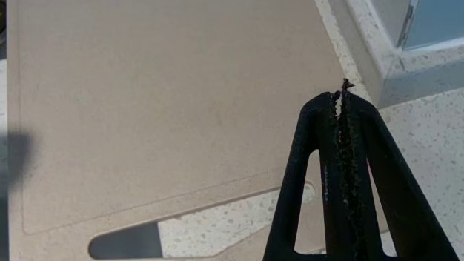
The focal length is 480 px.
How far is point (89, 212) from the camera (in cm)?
31.3
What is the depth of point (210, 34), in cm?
38.3
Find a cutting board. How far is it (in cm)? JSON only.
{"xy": [173, 56], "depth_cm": 37.3}
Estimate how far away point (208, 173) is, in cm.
32.7
